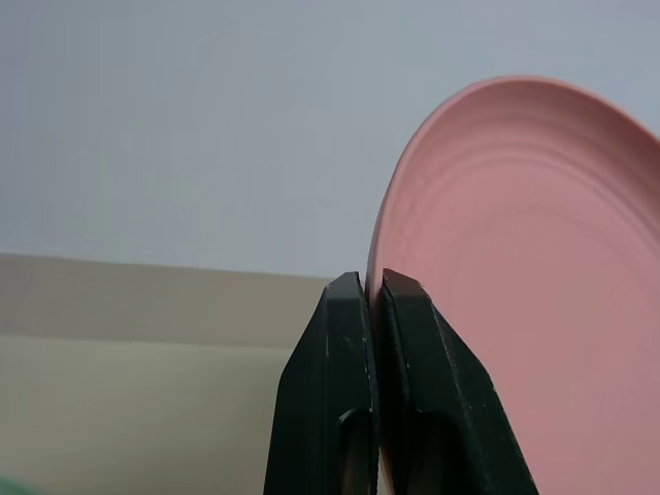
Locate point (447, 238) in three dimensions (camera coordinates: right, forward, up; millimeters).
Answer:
(39, 135, 4)

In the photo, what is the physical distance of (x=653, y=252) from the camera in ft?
0.598

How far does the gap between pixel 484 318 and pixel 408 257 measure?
0.035 m

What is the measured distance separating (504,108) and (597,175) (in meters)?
0.063

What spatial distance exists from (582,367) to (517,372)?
3.2cm

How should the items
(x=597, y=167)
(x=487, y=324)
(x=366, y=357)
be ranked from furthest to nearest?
(x=597, y=167), (x=487, y=324), (x=366, y=357)

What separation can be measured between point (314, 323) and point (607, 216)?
0.540ft

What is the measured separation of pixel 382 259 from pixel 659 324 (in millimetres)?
153

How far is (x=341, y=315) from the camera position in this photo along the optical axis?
0.240ft

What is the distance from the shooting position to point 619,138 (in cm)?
17.2

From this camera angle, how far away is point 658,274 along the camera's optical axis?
0.180 m

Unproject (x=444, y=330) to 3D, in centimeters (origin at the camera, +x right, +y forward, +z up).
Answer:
(2.0, 7.1, -1.4)

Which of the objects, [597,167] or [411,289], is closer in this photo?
[411,289]

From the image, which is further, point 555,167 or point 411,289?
point 555,167

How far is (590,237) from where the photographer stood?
0.168m

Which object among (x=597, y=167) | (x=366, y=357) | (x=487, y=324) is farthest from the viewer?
(x=597, y=167)

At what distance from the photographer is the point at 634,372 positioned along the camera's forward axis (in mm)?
153

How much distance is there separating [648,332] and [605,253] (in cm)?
3.6

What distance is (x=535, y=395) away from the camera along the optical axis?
0.426 ft

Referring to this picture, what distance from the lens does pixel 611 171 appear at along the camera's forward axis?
0.178 meters

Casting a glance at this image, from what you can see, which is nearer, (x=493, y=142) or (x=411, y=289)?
(x=411, y=289)

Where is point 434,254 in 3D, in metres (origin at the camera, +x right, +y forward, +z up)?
(0.033, 0.130, -0.002)

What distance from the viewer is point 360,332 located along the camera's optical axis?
0.228 ft
